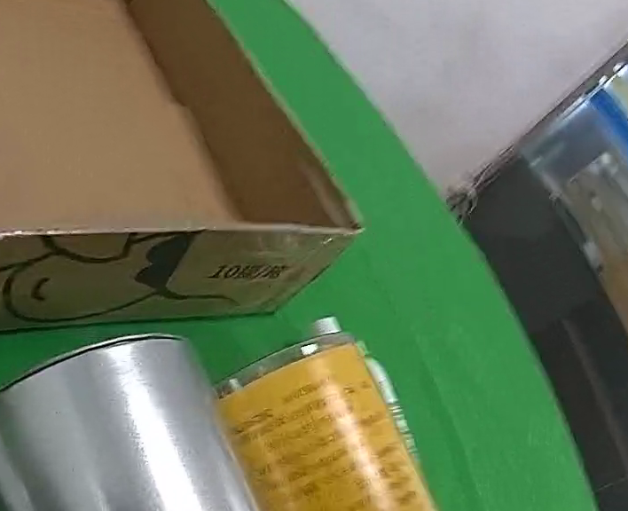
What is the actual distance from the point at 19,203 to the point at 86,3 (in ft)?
0.896

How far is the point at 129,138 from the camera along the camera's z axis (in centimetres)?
33.3

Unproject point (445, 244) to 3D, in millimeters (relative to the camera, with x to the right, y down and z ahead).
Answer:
(155, -17, 630)

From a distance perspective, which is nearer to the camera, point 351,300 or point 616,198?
point 351,300

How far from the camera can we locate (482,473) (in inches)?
15.91

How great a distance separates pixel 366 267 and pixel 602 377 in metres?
2.393

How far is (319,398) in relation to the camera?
0.189 m

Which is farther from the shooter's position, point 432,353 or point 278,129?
point 432,353

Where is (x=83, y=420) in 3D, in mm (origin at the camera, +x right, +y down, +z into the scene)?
(-60, 43, 129)

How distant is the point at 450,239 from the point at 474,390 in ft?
0.756

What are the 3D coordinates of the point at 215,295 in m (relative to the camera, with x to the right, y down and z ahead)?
(-0.049, 0.020, 0.267)

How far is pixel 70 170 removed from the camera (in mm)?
284

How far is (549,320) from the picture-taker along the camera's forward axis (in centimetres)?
255.6

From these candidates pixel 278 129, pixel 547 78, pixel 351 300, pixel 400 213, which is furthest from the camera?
pixel 547 78

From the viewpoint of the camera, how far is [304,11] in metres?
1.324

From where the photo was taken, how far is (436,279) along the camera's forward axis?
1.806ft

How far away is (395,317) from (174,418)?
314 mm

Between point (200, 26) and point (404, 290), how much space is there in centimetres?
27.7

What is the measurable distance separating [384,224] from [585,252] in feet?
7.529

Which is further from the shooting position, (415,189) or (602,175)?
(602,175)

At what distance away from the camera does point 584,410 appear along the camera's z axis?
239.2cm

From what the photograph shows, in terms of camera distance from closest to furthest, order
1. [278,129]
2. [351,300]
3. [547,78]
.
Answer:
1. [278,129]
2. [351,300]
3. [547,78]

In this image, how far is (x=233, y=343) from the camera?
0.295 metres
